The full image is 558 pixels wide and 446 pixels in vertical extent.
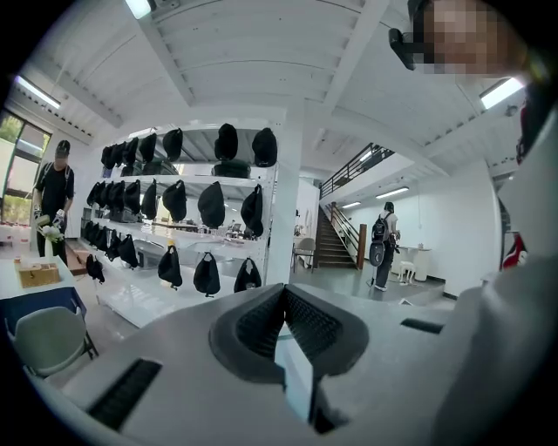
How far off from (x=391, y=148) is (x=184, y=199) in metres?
2.645

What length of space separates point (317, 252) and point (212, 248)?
276.9 cm

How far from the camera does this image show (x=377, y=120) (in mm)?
1359

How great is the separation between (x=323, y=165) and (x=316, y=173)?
1.803 feet

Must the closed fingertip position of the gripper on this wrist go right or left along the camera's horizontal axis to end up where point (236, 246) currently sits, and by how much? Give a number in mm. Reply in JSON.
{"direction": "left", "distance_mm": 288}

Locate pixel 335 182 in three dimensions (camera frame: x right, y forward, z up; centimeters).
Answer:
(229.9, 522.5, 160.8)

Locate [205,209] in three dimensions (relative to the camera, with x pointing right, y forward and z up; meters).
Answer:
(-0.404, 0.647, 0.058)

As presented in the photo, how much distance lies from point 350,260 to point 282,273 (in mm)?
3032

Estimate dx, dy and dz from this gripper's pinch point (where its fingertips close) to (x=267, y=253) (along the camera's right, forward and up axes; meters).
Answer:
(-0.135, 1.086, -0.251)

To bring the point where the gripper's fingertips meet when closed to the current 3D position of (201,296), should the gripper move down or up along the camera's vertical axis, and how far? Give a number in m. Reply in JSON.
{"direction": "down", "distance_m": 0.467}

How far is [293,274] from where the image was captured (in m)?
2.546

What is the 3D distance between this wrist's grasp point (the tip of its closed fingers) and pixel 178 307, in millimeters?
876

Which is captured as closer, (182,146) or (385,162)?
(182,146)

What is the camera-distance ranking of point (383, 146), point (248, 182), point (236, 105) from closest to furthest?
point (248, 182)
point (236, 105)
point (383, 146)

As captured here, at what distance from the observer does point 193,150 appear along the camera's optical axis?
107.3 centimetres

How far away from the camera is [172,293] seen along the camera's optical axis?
66.5 cm

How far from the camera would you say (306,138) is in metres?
5.126

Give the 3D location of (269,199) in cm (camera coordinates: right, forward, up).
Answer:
(-6.4, 75.4, 11.9)

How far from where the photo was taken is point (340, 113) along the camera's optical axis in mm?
1360

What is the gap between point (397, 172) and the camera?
2.211 meters

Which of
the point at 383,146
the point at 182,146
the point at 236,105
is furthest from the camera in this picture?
the point at 383,146

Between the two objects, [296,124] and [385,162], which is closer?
[296,124]

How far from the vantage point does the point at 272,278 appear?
117.2cm

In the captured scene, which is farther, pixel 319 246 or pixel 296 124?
pixel 319 246

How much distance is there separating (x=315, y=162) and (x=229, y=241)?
250.72 inches

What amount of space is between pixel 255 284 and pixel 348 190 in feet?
14.412

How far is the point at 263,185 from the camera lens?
0.753 m
